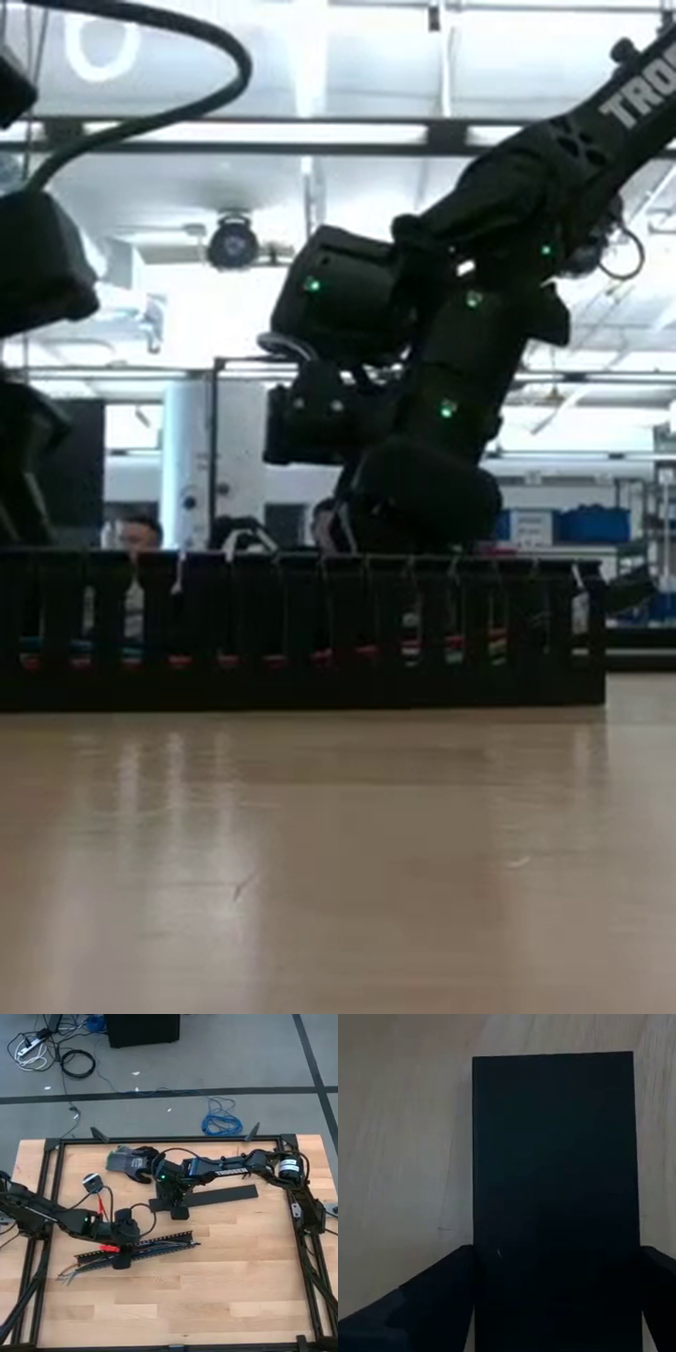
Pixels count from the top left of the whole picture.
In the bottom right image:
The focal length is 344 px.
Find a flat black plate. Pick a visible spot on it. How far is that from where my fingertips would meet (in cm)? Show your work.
Where the fingertips would meet: pixel (556, 1262), depth ≈ 10.9 cm
Flat black plate: pixel (552, 1172), depth ≈ 9.4 cm
Forward = object depth - fingertip depth = 9.4 - 10.9 = -1.5 cm
Right of the fingertips ≈ -0.2 cm
Down from the fingertips ≈ -2.7 cm
Distance = √(forward² + right² + down²) = √((-1.5)² + (-0.2)² + (-2.7)²) = 3.1 cm
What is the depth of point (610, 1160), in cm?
9.4
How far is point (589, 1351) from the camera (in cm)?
9.3
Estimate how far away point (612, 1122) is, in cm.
9.4
